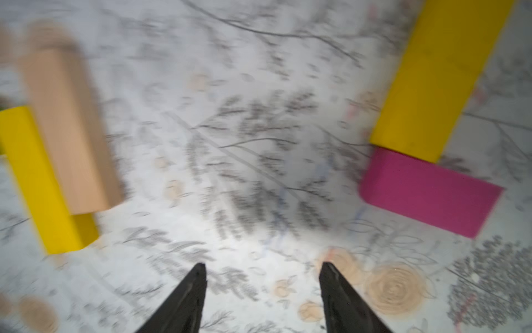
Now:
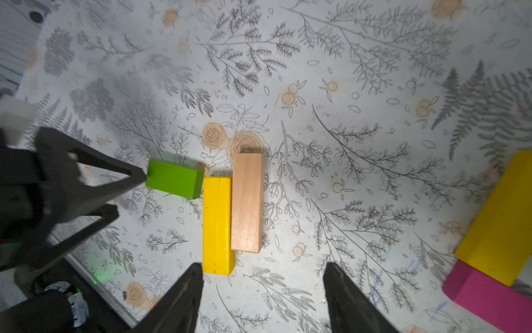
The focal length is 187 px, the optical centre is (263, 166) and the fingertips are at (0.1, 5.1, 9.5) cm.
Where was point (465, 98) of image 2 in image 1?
out of view
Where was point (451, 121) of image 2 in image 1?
out of view
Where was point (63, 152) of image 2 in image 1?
out of view
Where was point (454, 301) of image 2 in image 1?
[372, 203]
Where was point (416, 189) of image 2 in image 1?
[311, 56]
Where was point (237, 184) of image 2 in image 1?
[40, 114]
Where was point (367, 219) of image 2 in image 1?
[252, 122]
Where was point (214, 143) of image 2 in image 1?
[5, 57]
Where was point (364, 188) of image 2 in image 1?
[238, 73]
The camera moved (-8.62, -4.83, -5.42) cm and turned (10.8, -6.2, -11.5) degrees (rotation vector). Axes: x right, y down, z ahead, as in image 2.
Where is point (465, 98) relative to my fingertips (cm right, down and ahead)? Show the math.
Match in image 1: out of view, so can't triangulate
Depth ≈ 15.3 cm
Right of the camera ≈ 16.7 cm
Down from the camera ≈ -5.2 cm
Offset = (right, down, depth) − fingertips = (16.7, -5.2, 15.3) − (0.1, 5.1, 9.5) = (16.6, -10.3, 5.8) cm
Would the fingertips close on that exact spot? no
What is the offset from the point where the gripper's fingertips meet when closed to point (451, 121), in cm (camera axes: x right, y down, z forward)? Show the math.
Match in image 1: out of view, so can't triangulate
Depth ≈ 15.6 cm
Right of the camera ≈ 15.8 cm
Down from the camera ≈ -3.5 cm
Offset = (right, down, depth) − fingertips = (15.8, -3.5, 15.6) − (0.1, 5.1, 9.5) = (15.7, -8.6, 6.1) cm
Would the fingertips close on that exact spot? no
